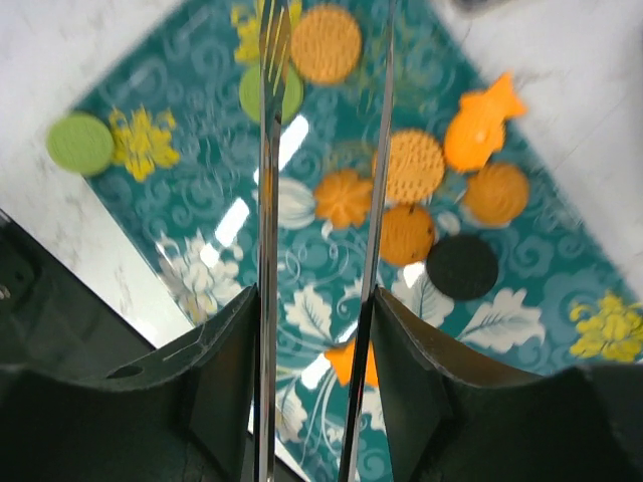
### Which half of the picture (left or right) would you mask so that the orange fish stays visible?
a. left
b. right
a. left

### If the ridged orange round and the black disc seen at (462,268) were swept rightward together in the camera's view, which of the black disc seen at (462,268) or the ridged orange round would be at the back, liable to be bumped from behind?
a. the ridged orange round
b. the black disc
a. the ridged orange round

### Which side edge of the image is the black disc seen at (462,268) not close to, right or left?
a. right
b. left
b. left

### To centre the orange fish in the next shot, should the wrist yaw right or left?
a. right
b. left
a. right

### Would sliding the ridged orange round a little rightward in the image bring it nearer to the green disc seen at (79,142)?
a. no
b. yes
a. no

